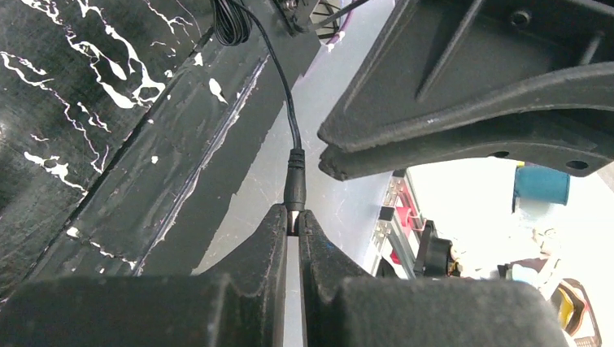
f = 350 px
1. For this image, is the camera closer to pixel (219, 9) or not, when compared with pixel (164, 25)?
Nope
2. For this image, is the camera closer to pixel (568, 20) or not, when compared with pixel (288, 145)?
Yep
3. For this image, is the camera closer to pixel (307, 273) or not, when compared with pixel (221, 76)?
Yep
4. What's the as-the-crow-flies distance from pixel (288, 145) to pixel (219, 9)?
About 17.1 cm
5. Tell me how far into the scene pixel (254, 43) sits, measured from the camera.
About 36.4 cm
